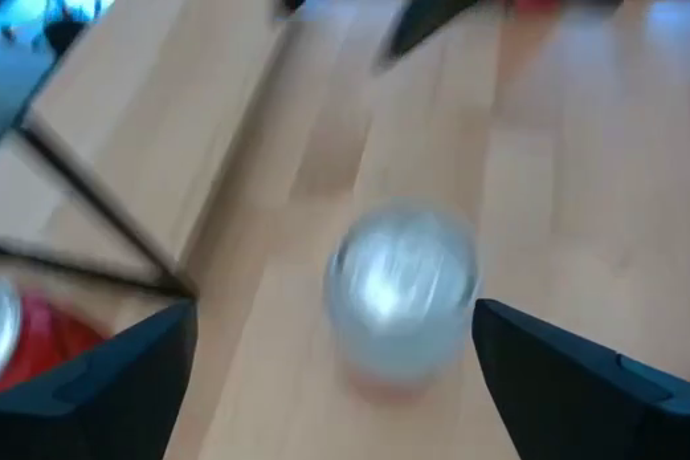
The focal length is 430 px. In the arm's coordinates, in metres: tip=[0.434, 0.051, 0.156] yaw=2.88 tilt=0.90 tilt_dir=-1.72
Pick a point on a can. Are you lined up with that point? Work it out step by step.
Can: at (401, 294)
Spot straight below the gripper: (347, 420)
Offset right in the image ≈ 0.026 m
Offset up in the image ≈ 0.027 m
Image right, in the arm's axes = (cos(yaw), sin(yaw)) = (cos(2.88), sin(2.88)) = (-0.966, 0.259)
Image up, in the arm's axes = (-sin(yaw), cos(yaw)) = (-0.259, -0.966)
Move = offset right × image right + offset up × image up = 0.026 × (-0.966, 0.259) + 0.027 × (-0.259, -0.966) = (-0.032, -0.019) m
Target = tip + move = (0.434, 0.051) + (-0.032, -0.019) = (0.402, 0.032) m
Length of the move = √((-0.032)² + (-0.019)²) = 0.037 m
Lined up (within 0.02 m)? 0.037 ≥ 0.02, so no
